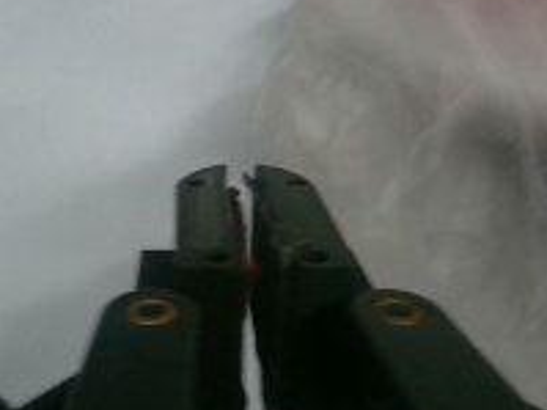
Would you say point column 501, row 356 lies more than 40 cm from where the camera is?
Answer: nope
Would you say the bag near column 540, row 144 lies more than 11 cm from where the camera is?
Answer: yep
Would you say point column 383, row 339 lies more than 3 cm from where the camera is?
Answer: yep
